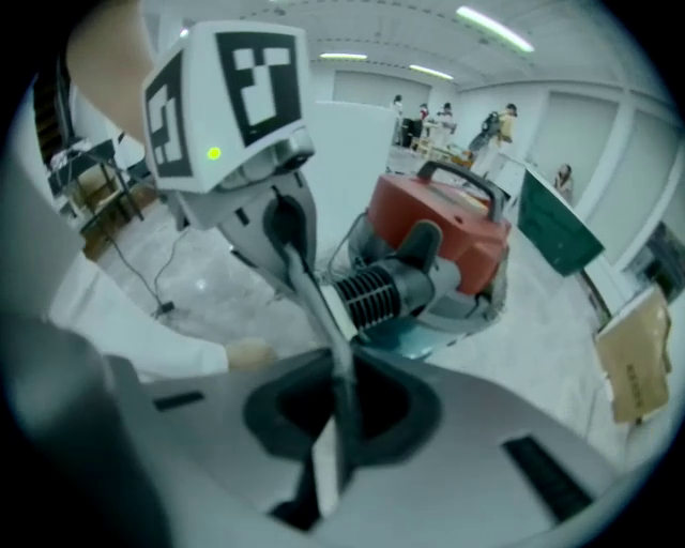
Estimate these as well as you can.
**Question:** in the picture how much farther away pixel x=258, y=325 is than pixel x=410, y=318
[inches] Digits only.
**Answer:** 11.5

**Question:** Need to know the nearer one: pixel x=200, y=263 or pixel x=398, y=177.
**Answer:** pixel x=398, y=177

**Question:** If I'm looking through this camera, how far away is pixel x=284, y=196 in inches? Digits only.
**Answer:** 4.8

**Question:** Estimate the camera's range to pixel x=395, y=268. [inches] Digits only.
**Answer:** 5.5

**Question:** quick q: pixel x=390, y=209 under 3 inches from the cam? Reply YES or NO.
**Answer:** NO.

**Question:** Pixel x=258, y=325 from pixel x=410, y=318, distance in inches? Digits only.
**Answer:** 19.3

